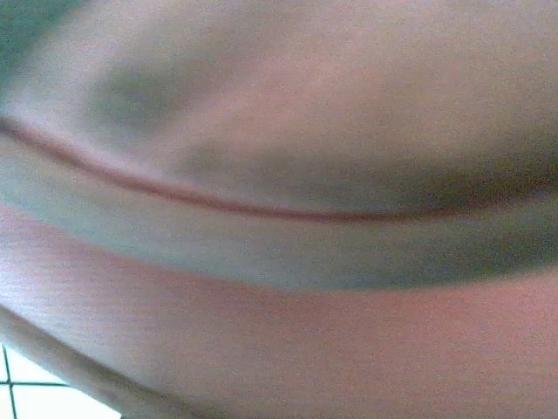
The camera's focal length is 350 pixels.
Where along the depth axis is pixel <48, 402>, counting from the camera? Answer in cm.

Estimated at 26.2 cm.

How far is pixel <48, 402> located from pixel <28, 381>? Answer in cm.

Looks like 2.3 cm.

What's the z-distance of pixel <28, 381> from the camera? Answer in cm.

Depth: 26.4 cm.

